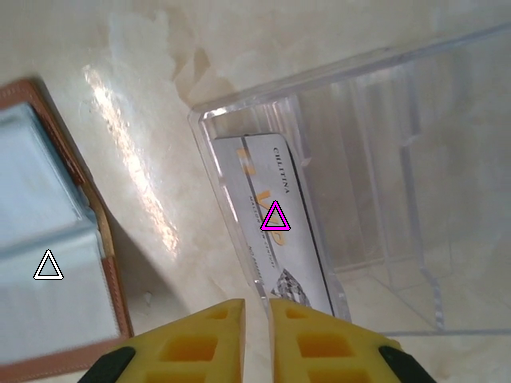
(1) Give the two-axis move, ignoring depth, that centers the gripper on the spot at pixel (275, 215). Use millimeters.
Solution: 8 millimeters right / 7 millimeters up.
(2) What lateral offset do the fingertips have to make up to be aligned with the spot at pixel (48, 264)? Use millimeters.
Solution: 119 millimeters left.
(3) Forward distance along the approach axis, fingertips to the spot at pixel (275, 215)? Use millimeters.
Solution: About 47 millimeters.
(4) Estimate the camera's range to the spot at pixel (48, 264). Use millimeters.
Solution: About 178 millimeters.
